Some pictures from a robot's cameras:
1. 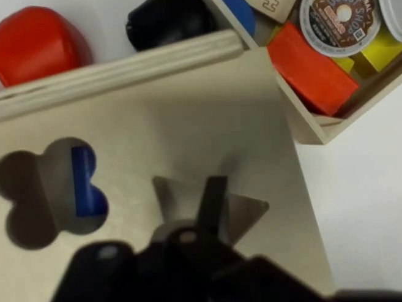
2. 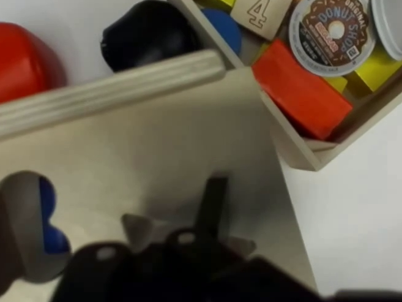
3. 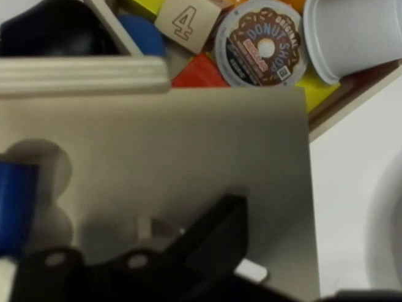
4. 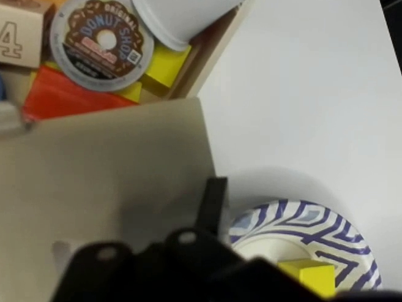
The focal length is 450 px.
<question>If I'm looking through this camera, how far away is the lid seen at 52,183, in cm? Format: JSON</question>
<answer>{"result_cm": 14.7}</answer>
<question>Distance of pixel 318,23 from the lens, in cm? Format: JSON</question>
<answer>{"result_cm": 34.8}</answer>
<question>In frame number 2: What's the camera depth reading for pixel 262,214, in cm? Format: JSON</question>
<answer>{"result_cm": 15.8}</answer>
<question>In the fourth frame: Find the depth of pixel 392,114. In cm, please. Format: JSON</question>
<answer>{"result_cm": 36.7}</answer>
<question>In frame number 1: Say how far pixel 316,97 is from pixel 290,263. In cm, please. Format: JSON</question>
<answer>{"result_cm": 12.2}</answer>
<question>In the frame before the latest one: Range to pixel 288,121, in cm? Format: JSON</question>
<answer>{"result_cm": 15.0}</answer>
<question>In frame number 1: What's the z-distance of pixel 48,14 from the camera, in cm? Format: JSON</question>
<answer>{"result_cm": 27.0}</answer>
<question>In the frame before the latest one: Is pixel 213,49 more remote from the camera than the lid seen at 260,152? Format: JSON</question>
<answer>{"result": true}</answer>
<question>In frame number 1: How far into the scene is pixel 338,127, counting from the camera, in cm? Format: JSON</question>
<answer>{"result_cm": 24.9}</answer>
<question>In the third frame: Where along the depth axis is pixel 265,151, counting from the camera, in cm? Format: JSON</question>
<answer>{"result_cm": 14.9}</answer>
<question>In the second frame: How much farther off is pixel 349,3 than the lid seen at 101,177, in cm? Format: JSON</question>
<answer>{"result_cm": 7.4}</answer>
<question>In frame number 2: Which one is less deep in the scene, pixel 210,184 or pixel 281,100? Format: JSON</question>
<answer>{"result": "pixel 210,184"}</answer>
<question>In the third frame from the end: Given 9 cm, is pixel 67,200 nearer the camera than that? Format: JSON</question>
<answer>{"result": false}</answer>
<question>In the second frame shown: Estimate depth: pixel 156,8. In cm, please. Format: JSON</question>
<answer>{"result_cm": 25.1}</answer>
